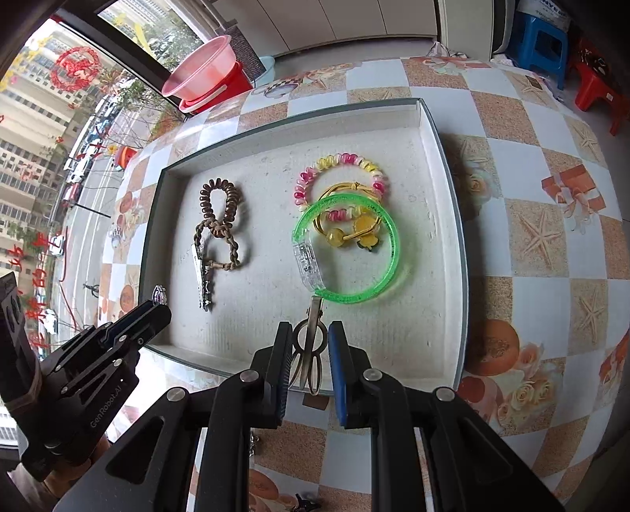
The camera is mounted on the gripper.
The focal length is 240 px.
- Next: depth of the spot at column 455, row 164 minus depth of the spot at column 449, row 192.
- 2.8 cm.
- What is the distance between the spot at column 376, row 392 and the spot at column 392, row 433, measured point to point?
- Looks like 2.0 cm.
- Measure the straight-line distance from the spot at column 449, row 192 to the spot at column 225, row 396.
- ~16.0 cm
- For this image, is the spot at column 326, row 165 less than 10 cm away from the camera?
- no
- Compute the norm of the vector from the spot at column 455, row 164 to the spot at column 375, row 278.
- Around 11.8 cm.
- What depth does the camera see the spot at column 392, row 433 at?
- 4.9 cm or so.
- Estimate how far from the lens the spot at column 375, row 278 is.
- Depth: 16.7 cm.
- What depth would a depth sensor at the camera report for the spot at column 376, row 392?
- I'd estimate 6.9 cm.
